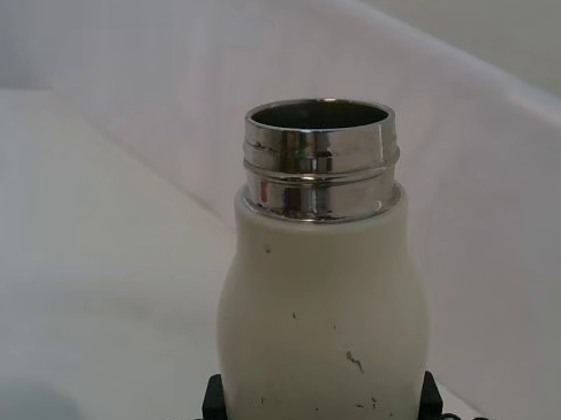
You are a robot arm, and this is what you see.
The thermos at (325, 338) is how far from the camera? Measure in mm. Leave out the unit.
118

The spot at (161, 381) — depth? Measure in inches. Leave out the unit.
13.5

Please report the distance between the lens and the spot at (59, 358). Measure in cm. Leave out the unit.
32.9

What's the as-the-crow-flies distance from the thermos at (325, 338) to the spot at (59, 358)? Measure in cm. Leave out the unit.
28.2

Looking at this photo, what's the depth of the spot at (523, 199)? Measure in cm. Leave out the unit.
39.1

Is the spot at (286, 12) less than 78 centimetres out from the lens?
yes

